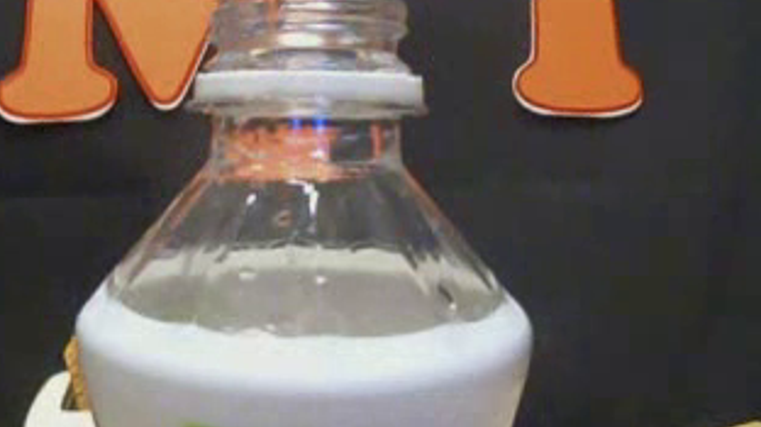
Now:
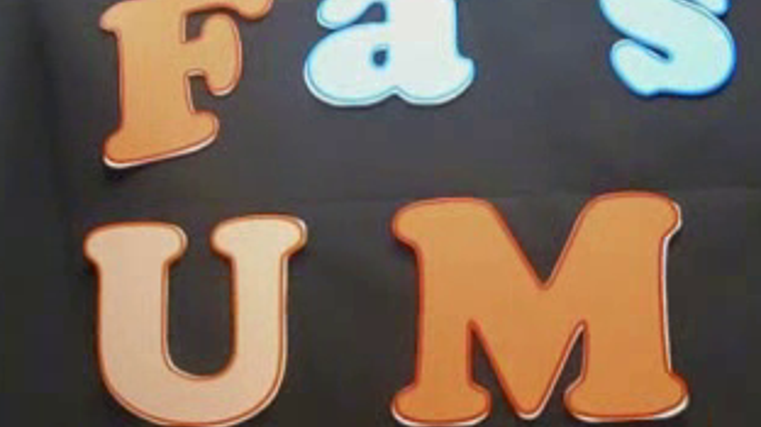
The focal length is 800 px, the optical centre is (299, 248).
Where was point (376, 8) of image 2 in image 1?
out of view
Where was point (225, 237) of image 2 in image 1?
out of view
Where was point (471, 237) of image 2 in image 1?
out of view
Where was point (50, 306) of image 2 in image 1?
out of view
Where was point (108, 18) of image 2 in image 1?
out of view
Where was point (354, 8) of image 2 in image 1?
out of view
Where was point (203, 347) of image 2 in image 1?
out of view
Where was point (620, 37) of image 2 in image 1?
out of view
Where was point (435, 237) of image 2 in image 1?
out of view
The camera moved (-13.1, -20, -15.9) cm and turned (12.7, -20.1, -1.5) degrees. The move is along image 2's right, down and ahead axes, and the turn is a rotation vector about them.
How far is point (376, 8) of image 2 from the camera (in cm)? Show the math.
Same point in image 1: out of view, so can't triangulate
Depth ≈ 108.6 cm
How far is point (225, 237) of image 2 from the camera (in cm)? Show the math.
Same point in image 1: out of view, so can't triangulate
Depth ≈ 100.2 cm
